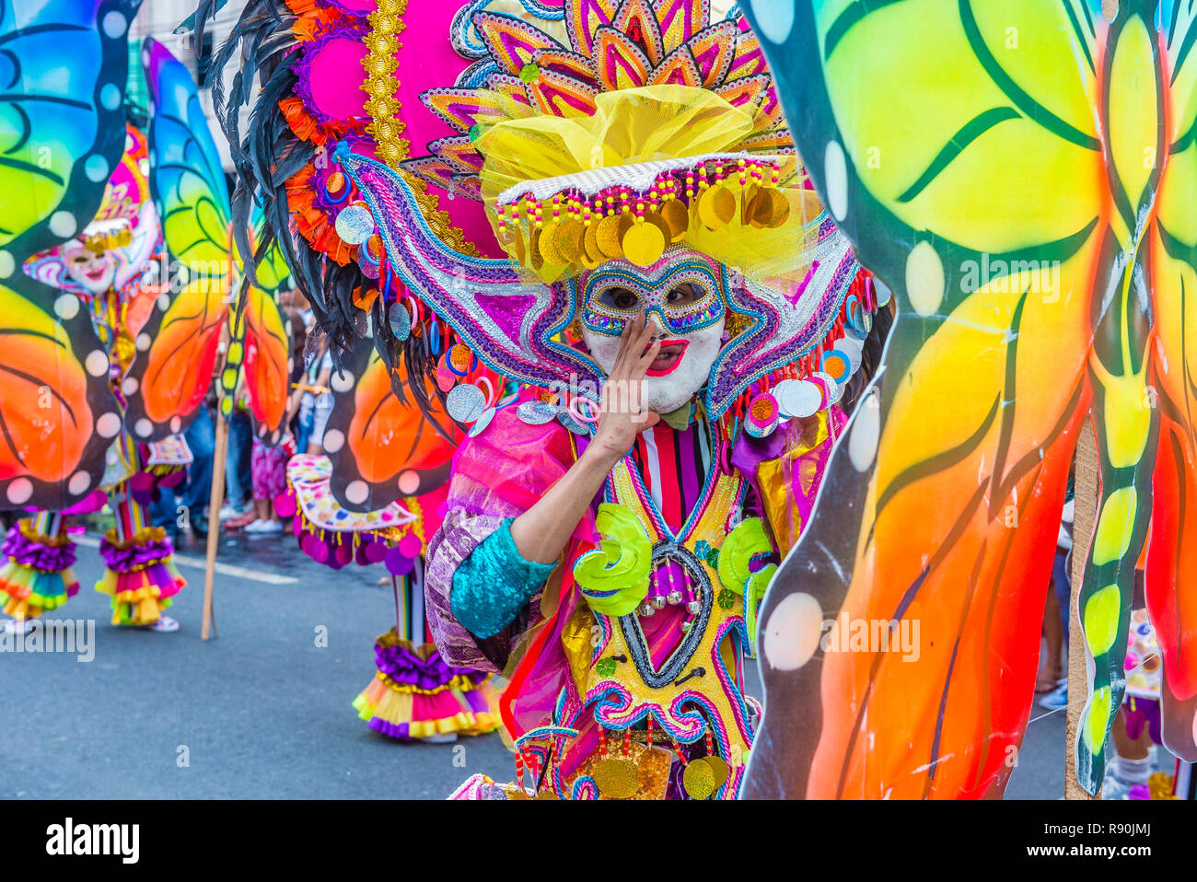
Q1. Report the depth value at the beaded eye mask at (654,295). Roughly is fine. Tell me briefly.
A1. It's roughly 7 ft from the lens.

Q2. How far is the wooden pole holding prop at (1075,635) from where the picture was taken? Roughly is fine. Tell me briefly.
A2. Maybe 6 ft.

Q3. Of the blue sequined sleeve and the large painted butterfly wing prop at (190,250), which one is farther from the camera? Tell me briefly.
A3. The large painted butterfly wing prop.

